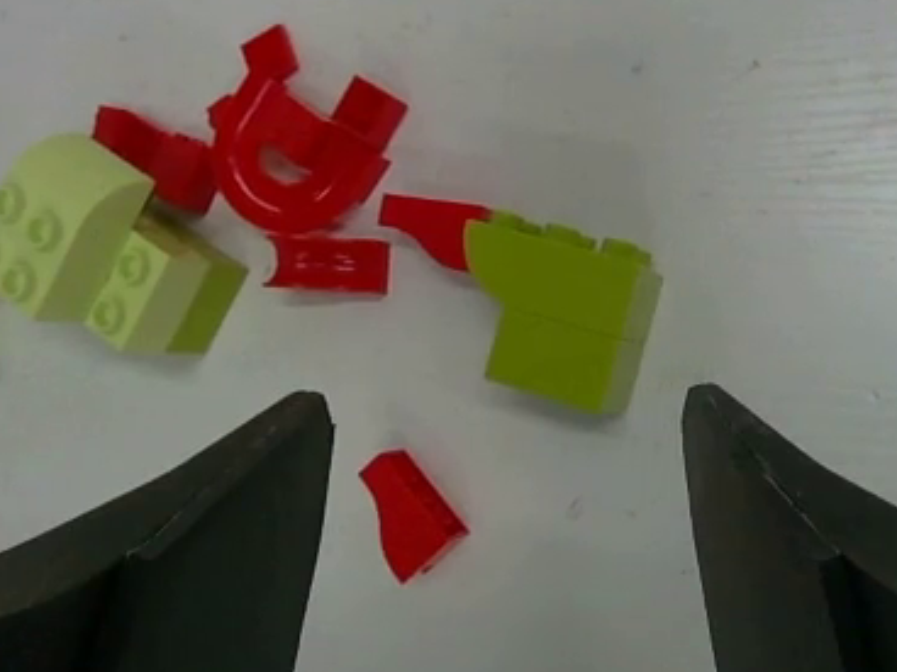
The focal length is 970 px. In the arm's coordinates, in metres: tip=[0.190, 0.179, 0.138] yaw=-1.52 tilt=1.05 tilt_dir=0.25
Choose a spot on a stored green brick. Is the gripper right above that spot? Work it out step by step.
Stored green brick: pixel (552, 361)
Going straight down, the gripper lands at: (670, 413)
Error right in the image: about -0.023 m
Error up in the image: about 0.013 m
Image right, in the arm's axes = (cos(yaw), sin(yaw)) = (cos(-1.52), sin(-1.52)) = (0.051, -0.999)
Image up, in the arm's axes = (-sin(yaw), cos(yaw)) = (0.999, 0.051)
Move = error right * image right + error up * image up = -0.023 * (0.051, -0.999) + 0.013 * (0.999, 0.051) = (0.012, 0.024) m
Goal = tip + move = (0.190, 0.179) + (0.012, 0.024) = (0.202, 0.203) m
Length of the move = sqrt(0.012^2 + 0.024^2) = 0.027 m
Lined up (within 0.02 m)? 0.027 >= 0.02, so no
